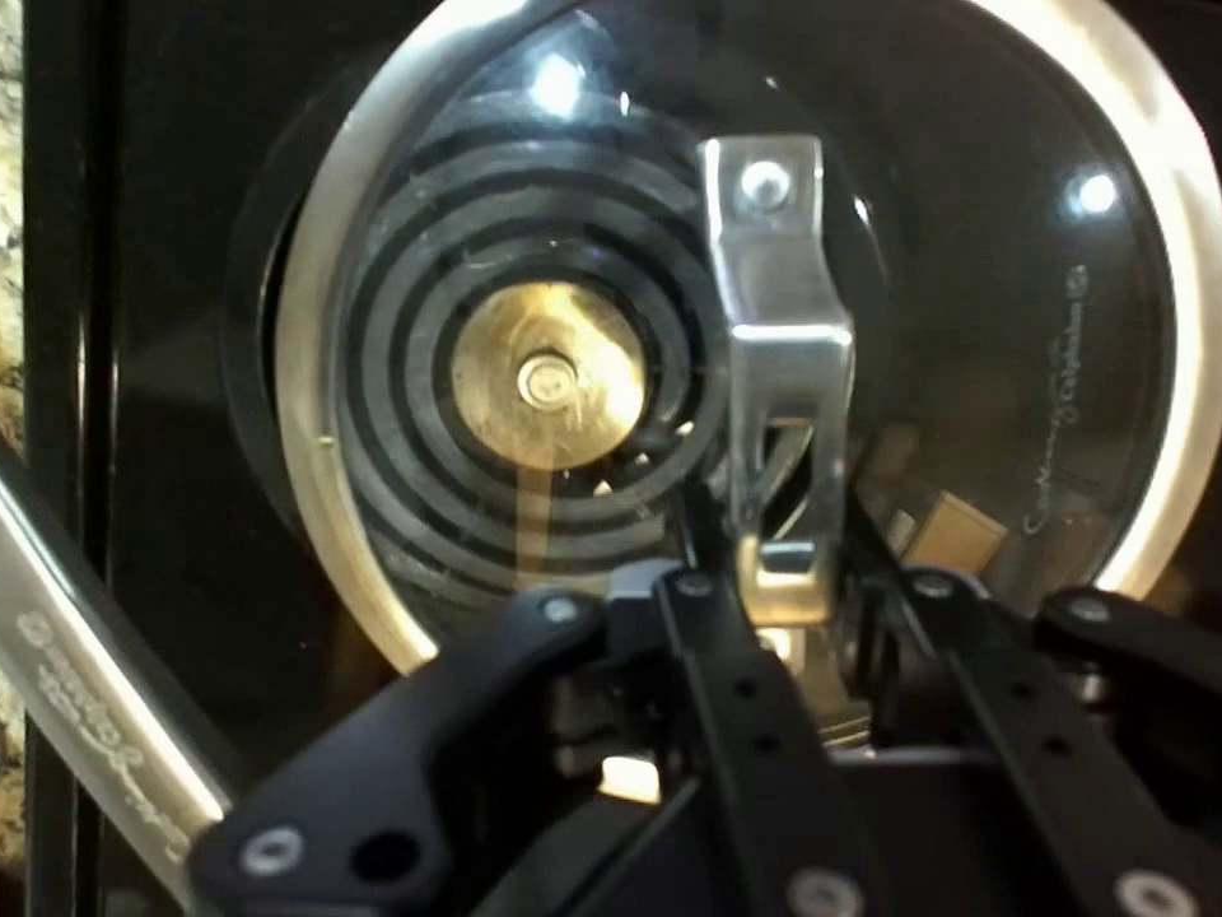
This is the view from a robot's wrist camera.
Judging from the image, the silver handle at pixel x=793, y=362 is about 0.078 m long.
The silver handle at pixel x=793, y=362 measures 0.018 m across.
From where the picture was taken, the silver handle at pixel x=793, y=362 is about 0.138 m away.
